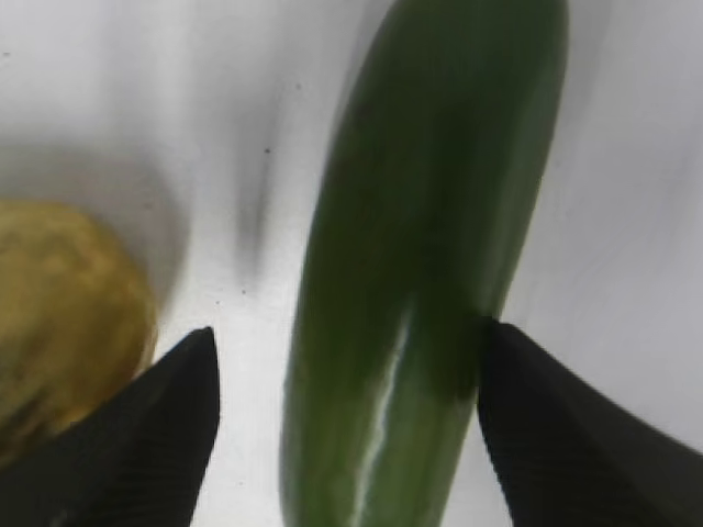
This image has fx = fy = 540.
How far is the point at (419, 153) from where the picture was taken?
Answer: The estimated depth of the point at (419, 153) from the camera is 10.7 cm.
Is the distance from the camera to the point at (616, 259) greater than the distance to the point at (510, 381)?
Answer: yes
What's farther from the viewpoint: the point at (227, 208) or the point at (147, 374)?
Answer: Of the pair the point at (227, 208) and the point at (147, 374), the one farther out is the point at (227, 208).
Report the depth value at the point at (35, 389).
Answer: The point at (35, 389) lies at roughly 10.0 cm from the camera.
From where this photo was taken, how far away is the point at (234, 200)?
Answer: The point at (234, 200) has a depth from the camera of 14.5 cm.
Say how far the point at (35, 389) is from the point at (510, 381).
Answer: The distance separating the point at (35, 389) and the point at (510, 381) is roughly 8.8 cm.
